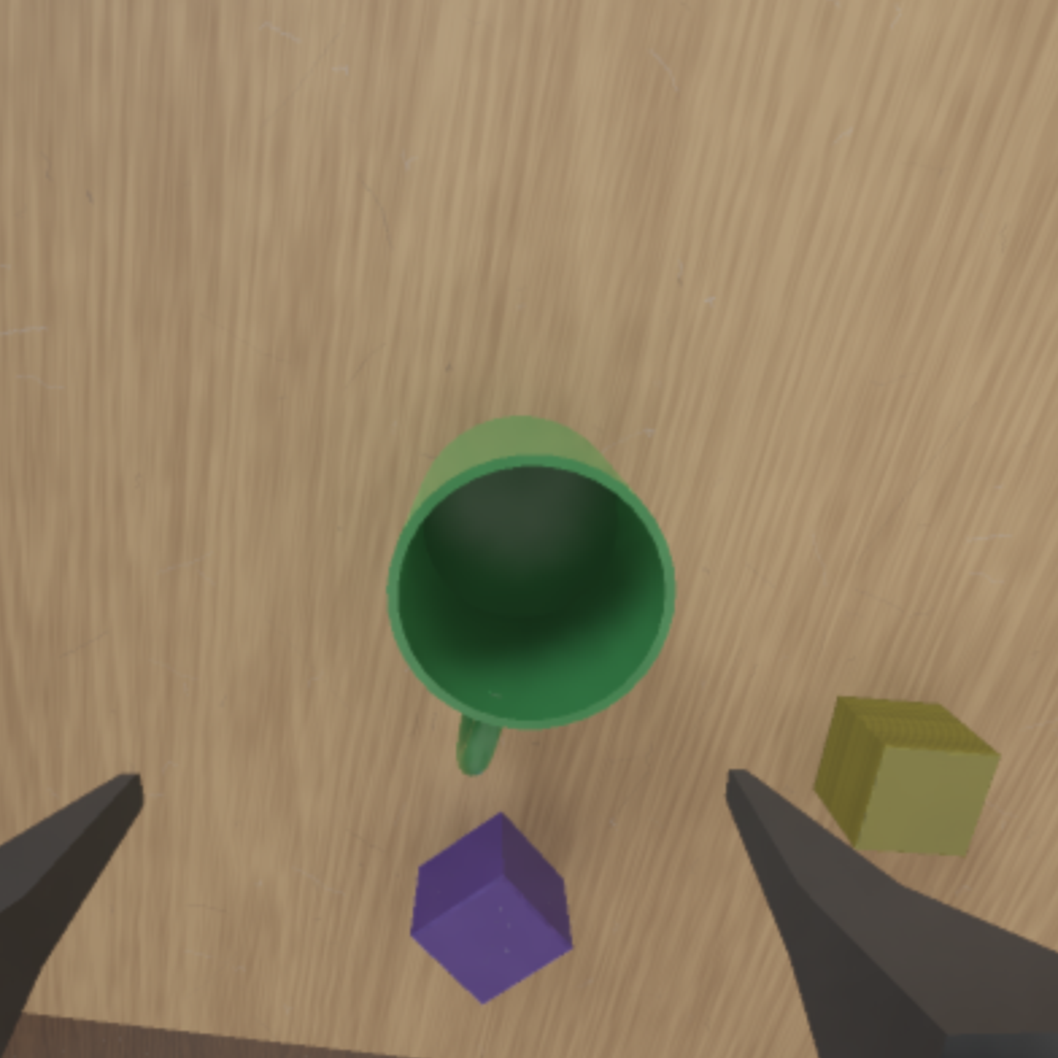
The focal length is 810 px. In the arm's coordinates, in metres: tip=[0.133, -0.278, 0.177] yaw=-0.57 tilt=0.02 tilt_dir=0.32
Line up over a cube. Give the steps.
Cube: pixel (492, 910)
Where the gripper would land: (467, 530)
Gap right in the image ~ 0.009 m
Gap up in the image ~ -0.142 m
Image right, in the arm's axes = (cos(yaw), sin(yaw)) = (cos(-0.57), sin(-0.57)) = (0.842, -0.540)
Image up, in the arm's axes = (-sin(yaw), cos(yaw)) = (0.540, 0.842)
Move = gap right * image right + gap up * image up = 0.009 * (0.842, -0.540) + (-0.142) * (0.540, 0.842) = (-0.069, -0.124) m
Goal = tip + move = (0.133, -0.278) + (-0.069, -0.124) = (0.064, -0.402) m
Length of the move = sqrt((-0.069)**2 + (-0.124)**2) = 0.142 m
Already lined up (within 0.02 m)? 0.142 >= 0.02, so no
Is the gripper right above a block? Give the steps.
Block: pixel (902, 775)
Where the gripper would land: (467, 530)
Gap right in the image ~ 0.163 m
Gap up in the image ~ -0.084 m
Image right, in the arm's axes = (cos(yaw), sin(yaw)) = (cos(-0.57), sin(-0.57)) = (0.842, -0.540)
Image up, in the arm's axes = (-sin(yaw), cos(yaw)) = (0.540, 0.842)
Move = gap right * image right + gap up * image up = 0.163 * (0.842, -0.540) + (-0.084) * (0.540, 0.842) = (0.092, -0.159) m
Goal = tip + move = (0.133, -0.278) + (0.092, -0.159) = (0.225, -0.437) m
Length of the move = sqrt(0.092**2 + (-0.159)**2) = 0.184 m
Lined up (within 0.02 m)? 0.184 >= 0.02, so no
